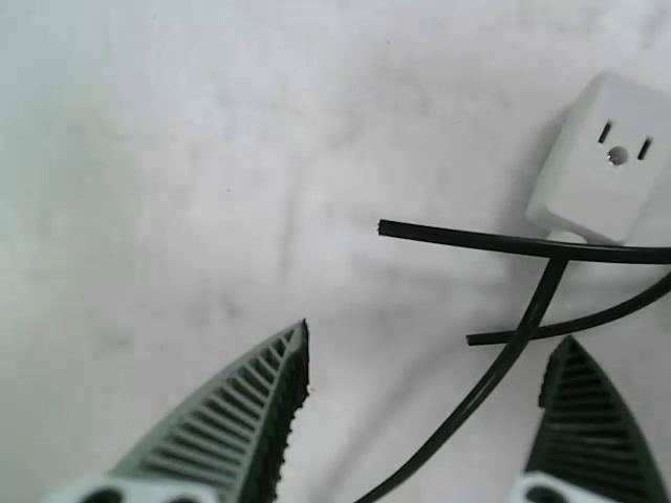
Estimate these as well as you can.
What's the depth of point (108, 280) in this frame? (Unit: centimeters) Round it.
It's roughly 16 cm from the lens.

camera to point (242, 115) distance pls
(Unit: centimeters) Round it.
It's 15 cm away.

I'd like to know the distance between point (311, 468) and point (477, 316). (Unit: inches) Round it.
About 3 in apart.

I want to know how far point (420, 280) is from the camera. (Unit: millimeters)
Approximately 148 mm.

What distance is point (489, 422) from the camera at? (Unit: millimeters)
Approximately 145 mm.

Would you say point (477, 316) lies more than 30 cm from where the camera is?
No

